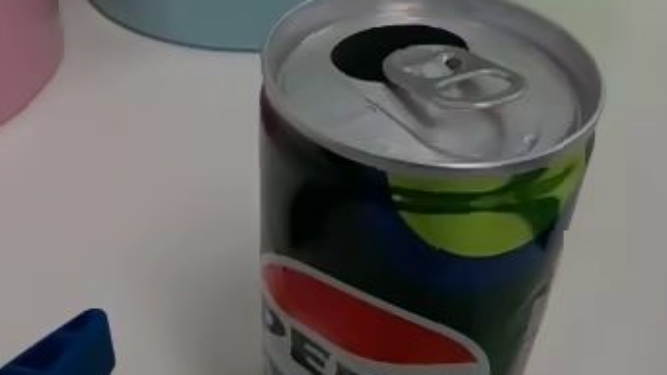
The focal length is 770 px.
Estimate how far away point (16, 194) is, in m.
0.233
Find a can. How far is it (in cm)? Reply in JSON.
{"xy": [426, 258], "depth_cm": 10.6}
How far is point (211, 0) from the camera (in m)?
0.296
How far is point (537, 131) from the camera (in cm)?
10.7
